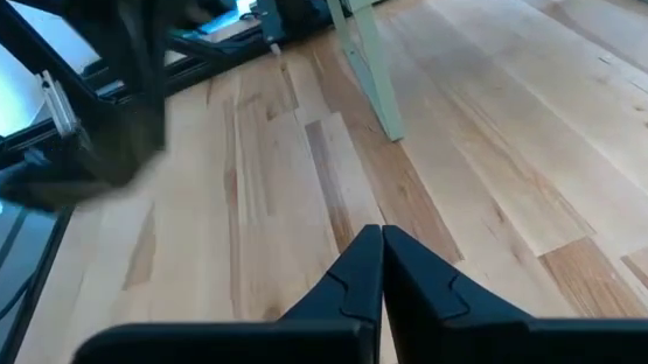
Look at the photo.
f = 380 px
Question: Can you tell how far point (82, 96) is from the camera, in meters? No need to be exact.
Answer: 0.60m

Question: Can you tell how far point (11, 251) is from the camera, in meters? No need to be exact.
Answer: 0.49m

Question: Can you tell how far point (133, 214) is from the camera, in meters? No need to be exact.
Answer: 0.45m

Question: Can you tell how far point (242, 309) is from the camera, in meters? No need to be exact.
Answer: 0.31m

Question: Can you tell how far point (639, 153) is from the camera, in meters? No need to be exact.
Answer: 0.27m

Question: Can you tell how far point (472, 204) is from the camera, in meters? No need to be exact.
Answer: 0.29m

